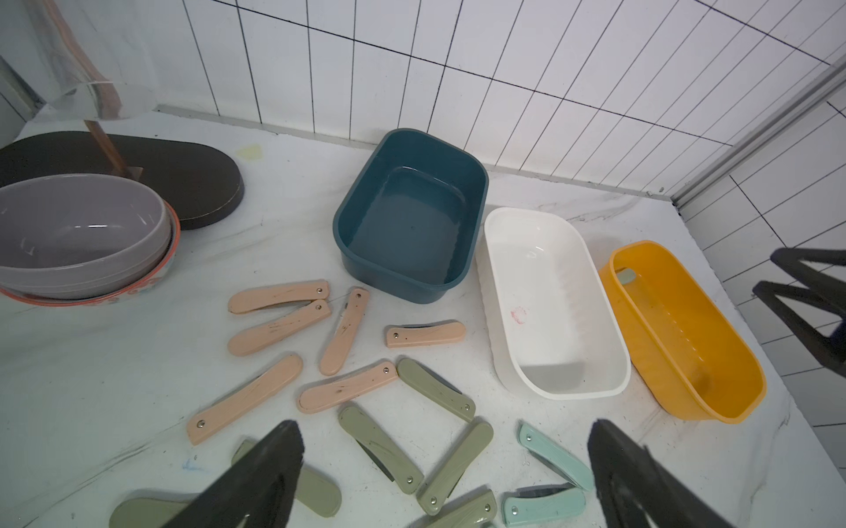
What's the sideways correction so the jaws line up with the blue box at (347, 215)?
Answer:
left 10.7 cm
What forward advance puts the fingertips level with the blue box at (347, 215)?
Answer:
27.9 cm
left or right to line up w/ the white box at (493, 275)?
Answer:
right
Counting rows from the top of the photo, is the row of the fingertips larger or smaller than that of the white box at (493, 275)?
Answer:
larger
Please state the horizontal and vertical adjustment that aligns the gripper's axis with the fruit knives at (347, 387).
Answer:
left 9.1 cm; down 15.1 cm
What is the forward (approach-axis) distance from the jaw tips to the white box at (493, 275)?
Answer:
25.3 cm
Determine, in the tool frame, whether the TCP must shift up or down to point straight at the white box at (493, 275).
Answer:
down
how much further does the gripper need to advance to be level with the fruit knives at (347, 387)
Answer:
15.4 cm
